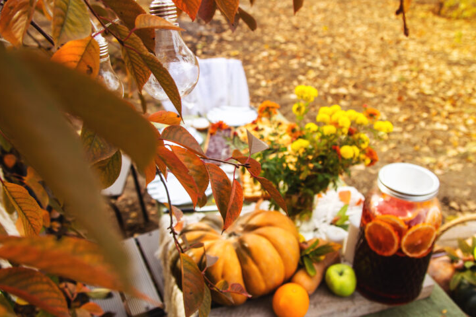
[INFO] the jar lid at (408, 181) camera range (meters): 0.734
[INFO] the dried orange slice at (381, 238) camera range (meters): 0.711
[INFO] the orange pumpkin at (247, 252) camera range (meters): 0.747
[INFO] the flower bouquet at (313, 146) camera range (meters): 0.858
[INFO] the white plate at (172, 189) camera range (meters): 1.076
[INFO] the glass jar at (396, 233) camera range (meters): 0.698
